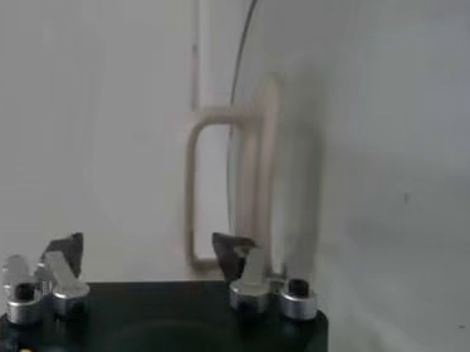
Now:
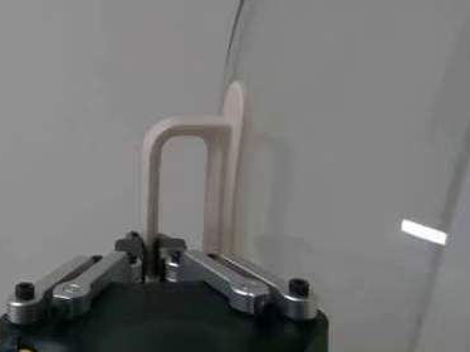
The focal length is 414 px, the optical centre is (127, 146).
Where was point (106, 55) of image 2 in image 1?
out of view
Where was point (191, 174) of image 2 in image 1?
out of view
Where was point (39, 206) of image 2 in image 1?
out of view
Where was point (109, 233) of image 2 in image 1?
out of view
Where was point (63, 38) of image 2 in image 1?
out of view
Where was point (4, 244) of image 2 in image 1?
out of view
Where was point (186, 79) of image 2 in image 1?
out of view
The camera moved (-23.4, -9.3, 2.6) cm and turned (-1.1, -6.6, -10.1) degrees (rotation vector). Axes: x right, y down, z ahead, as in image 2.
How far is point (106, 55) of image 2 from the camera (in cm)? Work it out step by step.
In image 1: out of view, so can't triangulate
Depth ≈ 49.5 cm
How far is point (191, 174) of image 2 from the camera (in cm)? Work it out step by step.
In image 1: out of view, so can't triangulate
Depth ≈ 50.2 cm
